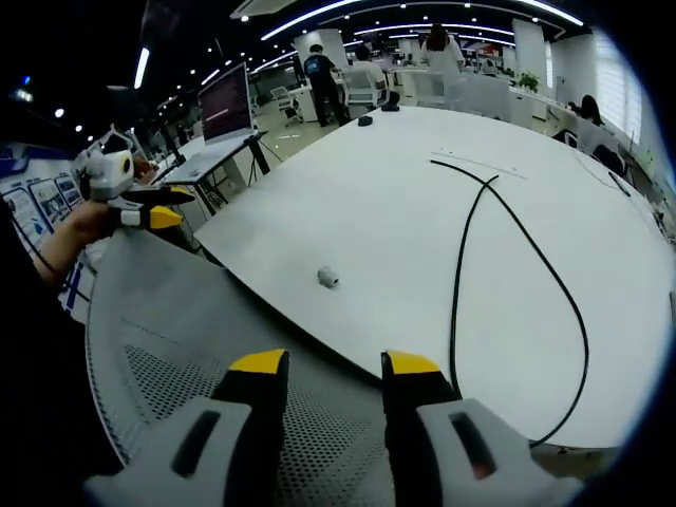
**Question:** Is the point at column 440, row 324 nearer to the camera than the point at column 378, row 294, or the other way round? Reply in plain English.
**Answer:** Checking the point at column 378, row 294 against the point at column 440, row 324, the one with less depth is the point at column 440, row 324.

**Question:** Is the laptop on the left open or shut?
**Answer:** Open

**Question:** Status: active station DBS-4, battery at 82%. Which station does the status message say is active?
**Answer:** The active station is DBS-4.

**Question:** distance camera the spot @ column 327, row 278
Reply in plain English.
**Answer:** The z-distance from the camera to the spot @ column 327, row 278 is 13 inches.

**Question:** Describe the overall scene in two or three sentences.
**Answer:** This is a wide-angle view of a busy open-plan office with a dark ceiling and bright strip lights. A pale tabletop with a few items on it fills much of the view, and a gripper's jaws are in the foreground. Several people are sitting or standing further back, and a hand holds another gripper at the left.

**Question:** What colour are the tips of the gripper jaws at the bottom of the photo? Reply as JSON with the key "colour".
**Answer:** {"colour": "yellow"}

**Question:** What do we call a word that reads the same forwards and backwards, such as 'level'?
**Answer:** It is called a palindrome.

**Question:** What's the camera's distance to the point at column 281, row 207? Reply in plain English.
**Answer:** Relative to the camera, the point at column 281, row 207 sits at a depth of 20 inches.

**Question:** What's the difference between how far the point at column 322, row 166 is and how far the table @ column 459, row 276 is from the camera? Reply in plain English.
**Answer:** The front-to-back separation from the table @ column 459, row 276 back to the point at column 322, row 166 is 13 inches.

